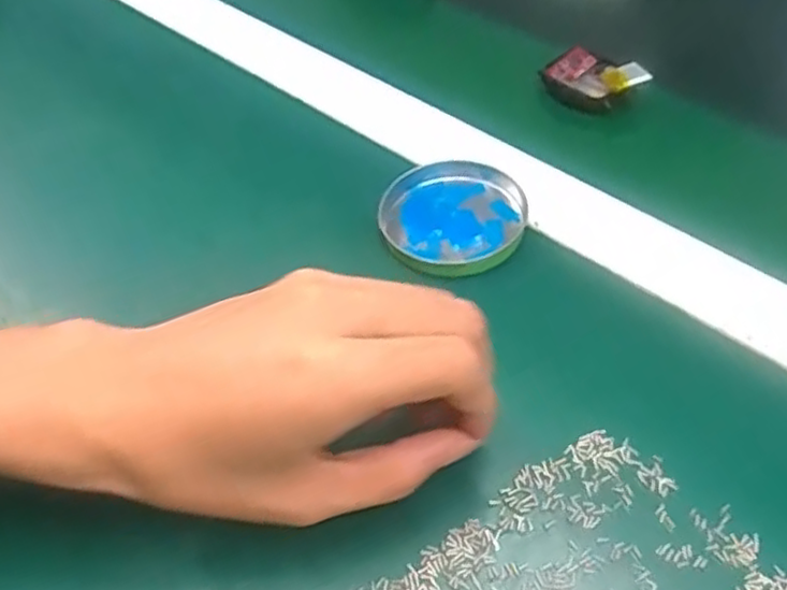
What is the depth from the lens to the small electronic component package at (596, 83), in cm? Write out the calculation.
Edge pixels: (540, 71), (652, 78)
Real size parallel to the image plane ≈ 6.2 cm
Size in pixels = sqrt((652 - 540)^2 + (78 - 71)^2) = 112 px
Focal length ≈ 740 px
Distance = focal length * real size / size in pixels = 740 * 6.2 / 112 = 41.0 cm
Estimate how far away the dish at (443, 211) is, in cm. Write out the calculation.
Edge pixels: (376, 218), (528, 218)
Real size parallel to the image plane ≈ 7.0 cm
Size in pixels = 528 - 376 = 152 px
Distance = focal length * real size / size in pixels = 740 * 7.0 / 152 = 34.1 cm
